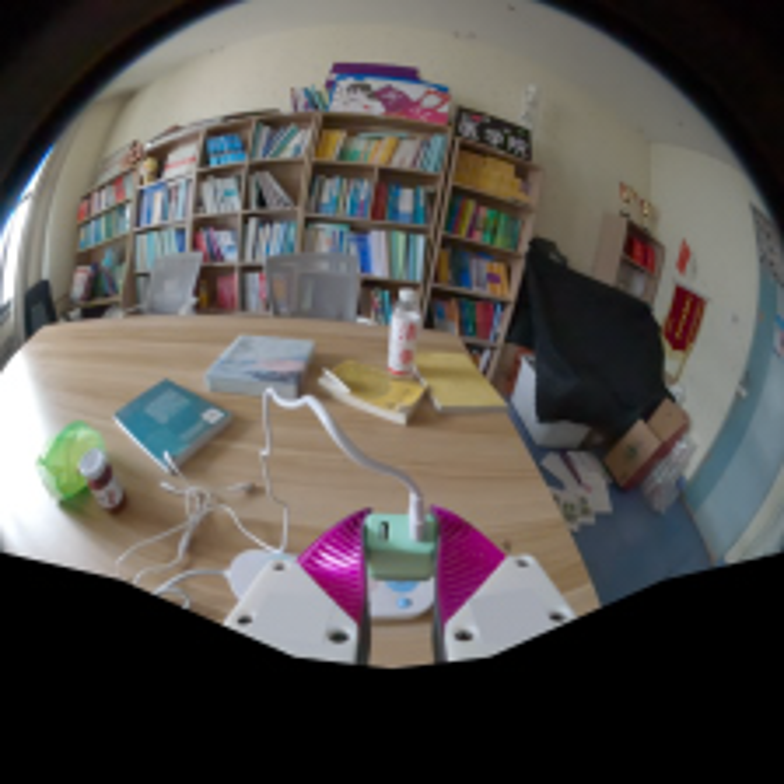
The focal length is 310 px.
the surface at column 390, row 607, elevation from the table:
0.030 metres
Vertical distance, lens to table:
0.361 metres
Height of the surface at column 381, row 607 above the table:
0.029 metres
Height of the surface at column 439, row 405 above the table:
0.015 metres
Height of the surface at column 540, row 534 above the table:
0.000 metres
